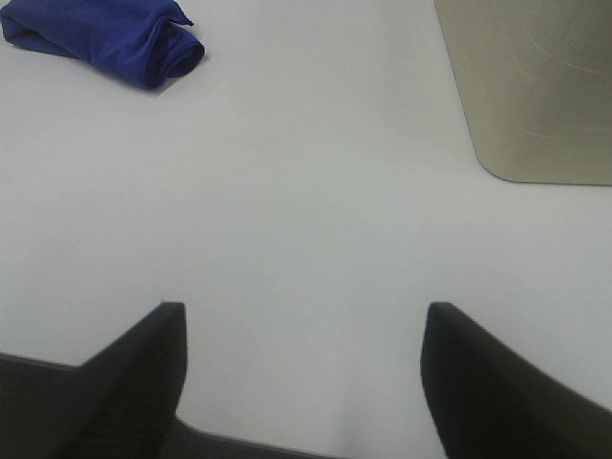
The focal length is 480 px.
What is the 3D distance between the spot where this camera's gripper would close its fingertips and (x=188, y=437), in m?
0.240

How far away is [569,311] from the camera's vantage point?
364 millimetres

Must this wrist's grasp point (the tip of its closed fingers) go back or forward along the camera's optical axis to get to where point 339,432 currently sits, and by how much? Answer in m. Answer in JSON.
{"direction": "forward", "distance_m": 0.199}

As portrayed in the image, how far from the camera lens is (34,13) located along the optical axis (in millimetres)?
482

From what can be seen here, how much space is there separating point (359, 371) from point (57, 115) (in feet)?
1.266

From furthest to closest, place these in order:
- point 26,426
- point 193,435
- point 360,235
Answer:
point 360,235
point 193,435
point 26,426

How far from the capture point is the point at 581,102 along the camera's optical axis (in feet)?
1.010

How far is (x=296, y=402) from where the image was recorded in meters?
0.331

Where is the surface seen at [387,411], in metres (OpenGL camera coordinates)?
(0.055, -0.135, -0.327)

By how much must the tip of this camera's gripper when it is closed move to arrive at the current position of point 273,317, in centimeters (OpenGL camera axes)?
(-2.5, -4.9, -24.5)

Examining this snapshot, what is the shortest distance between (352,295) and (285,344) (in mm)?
65

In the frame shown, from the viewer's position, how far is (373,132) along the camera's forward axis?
471 millimetres

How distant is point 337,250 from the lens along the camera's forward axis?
1.305 feet

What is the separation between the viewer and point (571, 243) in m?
0.397

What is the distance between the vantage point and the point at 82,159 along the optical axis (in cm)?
45.4

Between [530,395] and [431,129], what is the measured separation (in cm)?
42.1

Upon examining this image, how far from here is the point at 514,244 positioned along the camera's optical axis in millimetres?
398

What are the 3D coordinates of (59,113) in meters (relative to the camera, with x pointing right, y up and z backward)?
(-0.249, 0.101, -0.489)

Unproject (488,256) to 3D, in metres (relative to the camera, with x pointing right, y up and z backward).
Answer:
(0.148, -0.036, -0.392)

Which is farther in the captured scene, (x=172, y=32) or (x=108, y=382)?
(x=172, y=32)

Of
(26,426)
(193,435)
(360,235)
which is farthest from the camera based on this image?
(360,235)

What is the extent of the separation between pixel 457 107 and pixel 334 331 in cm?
27.0

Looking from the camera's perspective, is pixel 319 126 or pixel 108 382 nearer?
pixel 108 382

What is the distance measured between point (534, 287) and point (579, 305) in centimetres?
3.3

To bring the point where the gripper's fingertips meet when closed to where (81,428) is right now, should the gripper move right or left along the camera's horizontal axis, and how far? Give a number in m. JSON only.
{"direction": "left", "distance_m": 0.032}

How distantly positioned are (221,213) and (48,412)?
0.348 metres
